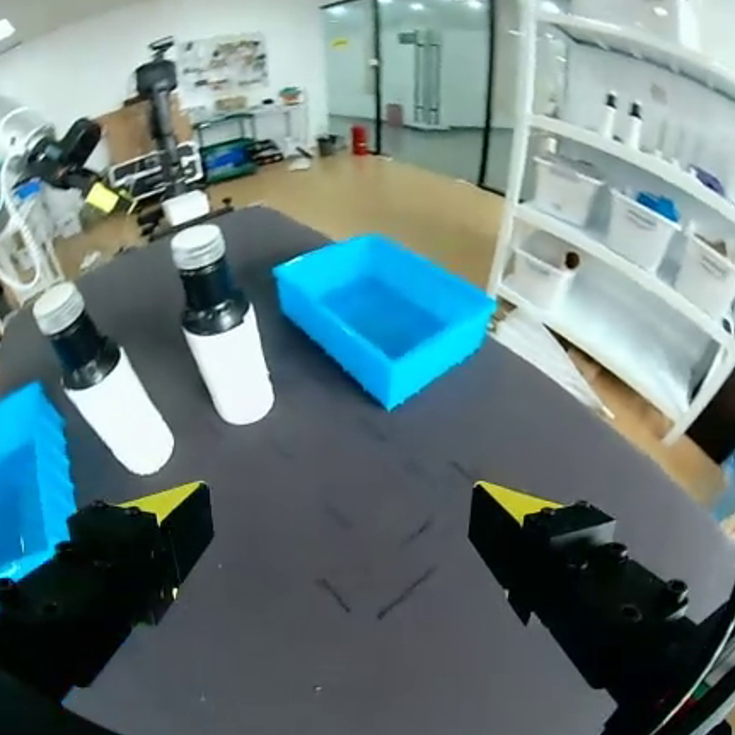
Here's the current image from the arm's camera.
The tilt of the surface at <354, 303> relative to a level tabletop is 2°.
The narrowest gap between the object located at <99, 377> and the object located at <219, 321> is 0.050 m.
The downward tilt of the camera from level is 46°.
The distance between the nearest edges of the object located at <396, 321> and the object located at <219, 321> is 0.077 m.
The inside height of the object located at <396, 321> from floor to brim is 0.067 m.
